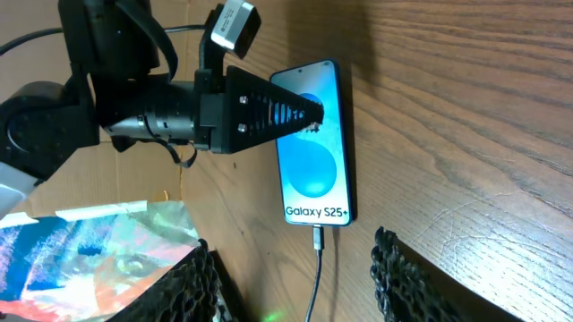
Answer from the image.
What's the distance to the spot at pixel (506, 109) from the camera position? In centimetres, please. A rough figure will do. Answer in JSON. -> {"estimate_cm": 17}
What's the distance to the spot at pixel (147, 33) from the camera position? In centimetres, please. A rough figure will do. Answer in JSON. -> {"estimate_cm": 24}
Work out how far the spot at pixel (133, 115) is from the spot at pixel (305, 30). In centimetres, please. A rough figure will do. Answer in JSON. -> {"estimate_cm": 20}
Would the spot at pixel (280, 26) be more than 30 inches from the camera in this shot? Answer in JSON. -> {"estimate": false}
